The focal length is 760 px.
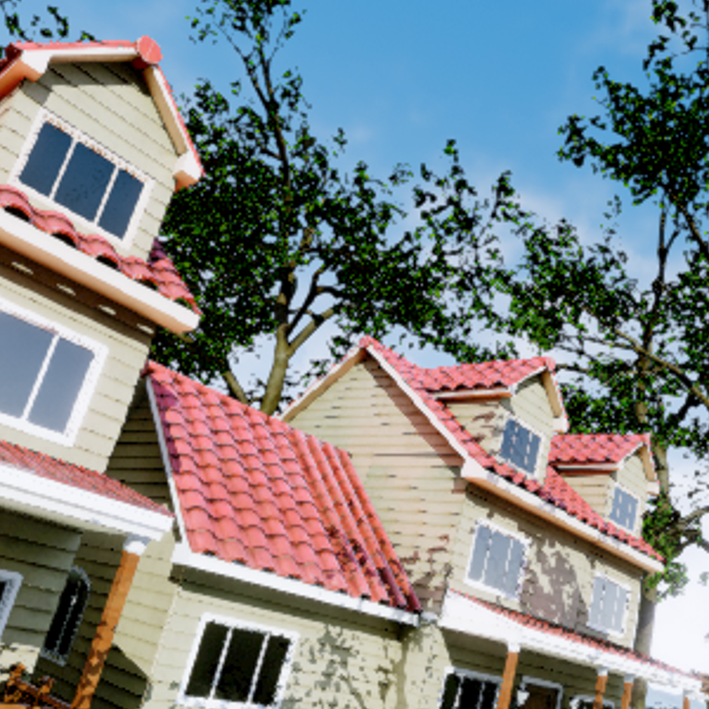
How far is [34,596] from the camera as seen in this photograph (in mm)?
9452

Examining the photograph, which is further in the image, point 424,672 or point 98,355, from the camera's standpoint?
point 424,672

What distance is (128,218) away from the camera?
1088 cm

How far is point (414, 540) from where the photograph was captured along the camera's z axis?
15353mm

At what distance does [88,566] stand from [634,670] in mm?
11225

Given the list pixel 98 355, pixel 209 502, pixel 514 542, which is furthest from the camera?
pixel 514 542

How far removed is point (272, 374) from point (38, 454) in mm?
22125

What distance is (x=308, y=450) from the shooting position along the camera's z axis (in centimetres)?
1656

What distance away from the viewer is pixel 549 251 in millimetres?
26388

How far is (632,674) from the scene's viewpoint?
15211mm

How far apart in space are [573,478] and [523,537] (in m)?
4.18

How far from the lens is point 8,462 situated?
24.7 ft

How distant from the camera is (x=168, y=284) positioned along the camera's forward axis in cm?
1087

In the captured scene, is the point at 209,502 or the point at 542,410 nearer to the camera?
the point at 209,502

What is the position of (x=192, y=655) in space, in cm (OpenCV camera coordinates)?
(-244, 471, 1165)

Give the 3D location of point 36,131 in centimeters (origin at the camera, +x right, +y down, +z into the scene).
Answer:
(-380, -265, 1018)

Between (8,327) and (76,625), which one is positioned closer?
(8,327)

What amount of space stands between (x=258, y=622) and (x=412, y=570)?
3.77m

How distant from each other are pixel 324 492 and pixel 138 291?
6688mm

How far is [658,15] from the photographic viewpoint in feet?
59.1

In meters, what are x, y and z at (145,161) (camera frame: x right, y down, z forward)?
(-2.75, -2.54, 11.07)

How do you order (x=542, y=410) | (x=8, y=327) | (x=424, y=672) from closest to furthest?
(x=8, y=327), (x=424, y=672), (x=542, y=410)

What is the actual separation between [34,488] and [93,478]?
4.81 ft
